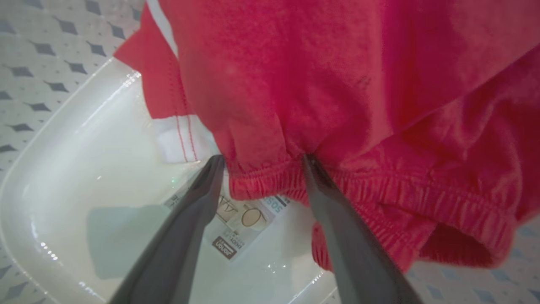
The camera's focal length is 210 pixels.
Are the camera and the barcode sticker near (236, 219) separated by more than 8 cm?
yes
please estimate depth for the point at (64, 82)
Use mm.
102 mm
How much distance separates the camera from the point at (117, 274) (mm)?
125 mm
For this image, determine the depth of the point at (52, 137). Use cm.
11.1 cm
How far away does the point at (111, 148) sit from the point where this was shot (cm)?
12.1 cm
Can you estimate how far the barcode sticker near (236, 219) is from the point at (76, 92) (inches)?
4.6 in
